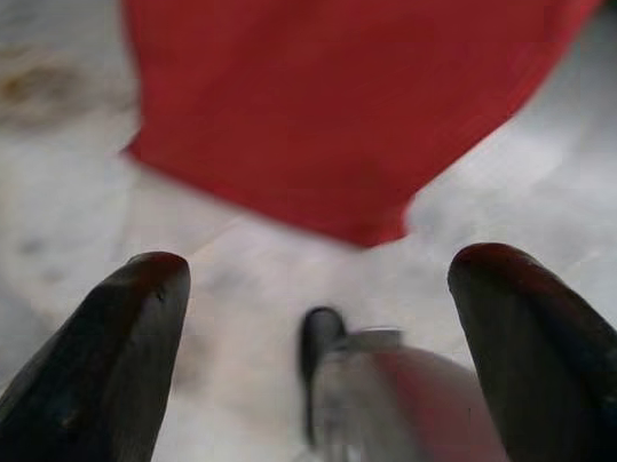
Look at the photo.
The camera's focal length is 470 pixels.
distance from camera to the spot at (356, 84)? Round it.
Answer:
The spot at (356, 84) lies at roughly 37 centimeters from the camera.
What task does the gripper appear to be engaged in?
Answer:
The gripper appears to be positioned to handle a piece of red fabric.
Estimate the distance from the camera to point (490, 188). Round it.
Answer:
Along the camera's viewing axis, point (490, 188) is 64 centimeters out.
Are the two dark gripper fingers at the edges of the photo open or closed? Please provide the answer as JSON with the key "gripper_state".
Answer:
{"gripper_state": "open"}
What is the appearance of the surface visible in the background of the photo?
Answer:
Pale and mottled
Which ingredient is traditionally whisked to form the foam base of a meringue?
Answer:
Egg whites
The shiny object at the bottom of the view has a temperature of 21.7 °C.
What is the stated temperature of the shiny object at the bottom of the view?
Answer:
21.7 °C
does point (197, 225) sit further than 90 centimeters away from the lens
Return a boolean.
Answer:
false
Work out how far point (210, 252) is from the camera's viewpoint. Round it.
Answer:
From where the picture was taken, point (210, 252) is about 62 centimeters away.
